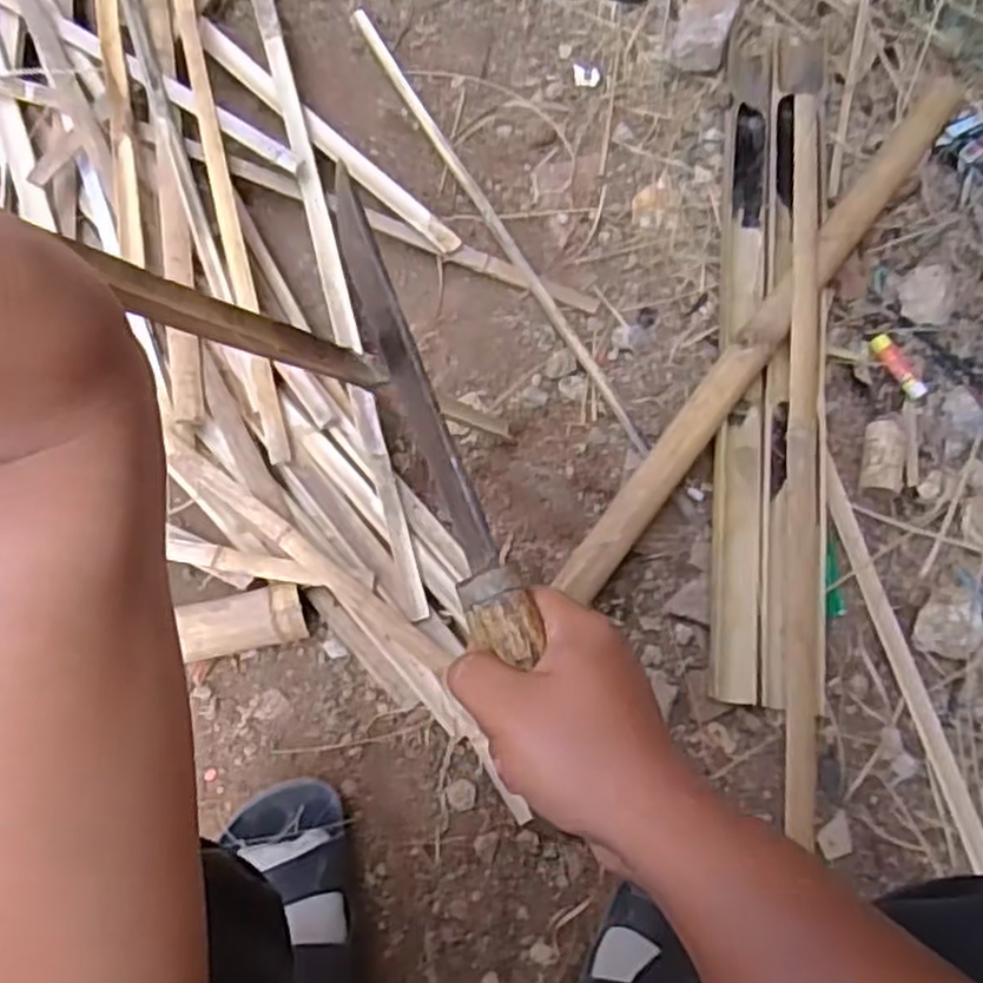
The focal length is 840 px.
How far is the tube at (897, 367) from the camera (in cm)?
84.9
